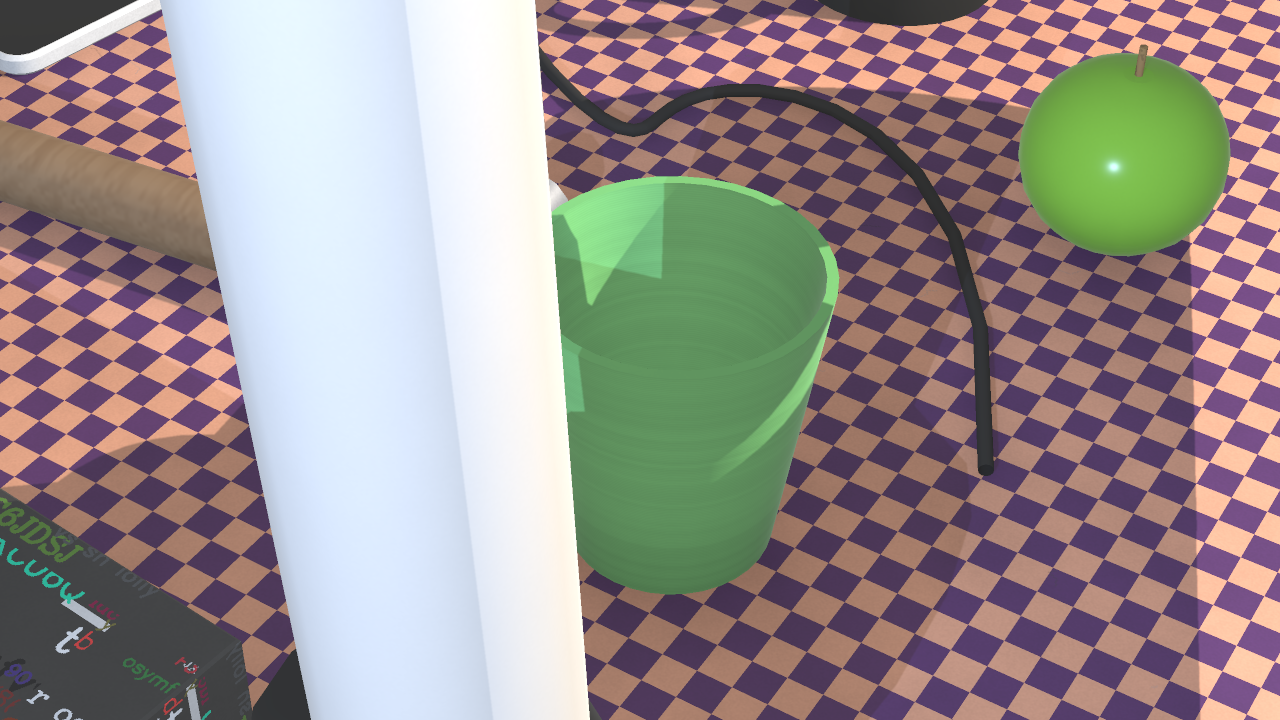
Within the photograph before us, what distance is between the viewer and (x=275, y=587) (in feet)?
1.945

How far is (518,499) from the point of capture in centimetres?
33.7

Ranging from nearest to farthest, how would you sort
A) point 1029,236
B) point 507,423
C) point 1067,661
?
point 507,423 → point 1067,661 → point 1029,236

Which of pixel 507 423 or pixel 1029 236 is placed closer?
pixel 507 423

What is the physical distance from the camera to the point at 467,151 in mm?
291

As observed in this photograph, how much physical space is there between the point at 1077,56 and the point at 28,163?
0.365 m

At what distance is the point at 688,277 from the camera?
23.63 inches

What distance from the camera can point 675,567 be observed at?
0.583m

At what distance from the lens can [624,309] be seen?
60.3cm

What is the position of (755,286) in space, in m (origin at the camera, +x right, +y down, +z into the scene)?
(0.031, -0.020, 0.593)

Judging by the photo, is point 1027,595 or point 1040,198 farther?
point 1040,198

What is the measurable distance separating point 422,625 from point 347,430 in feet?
0.138

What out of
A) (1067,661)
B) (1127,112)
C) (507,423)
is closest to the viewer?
(507,423)

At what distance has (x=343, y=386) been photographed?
1.023 feet

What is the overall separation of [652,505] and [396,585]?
0.750 ft

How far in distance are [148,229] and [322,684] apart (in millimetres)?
345

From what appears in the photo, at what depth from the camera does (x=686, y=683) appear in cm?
56.9

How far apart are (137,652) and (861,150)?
1.117 ft

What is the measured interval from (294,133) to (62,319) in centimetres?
41.5

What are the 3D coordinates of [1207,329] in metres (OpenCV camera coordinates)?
(0.174, -0.009, 0.679)

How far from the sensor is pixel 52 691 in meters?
0.490

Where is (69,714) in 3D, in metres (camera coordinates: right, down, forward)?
(-0.125, 0.078, 0.485)

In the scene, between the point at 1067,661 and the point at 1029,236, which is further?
the point at 1029,236
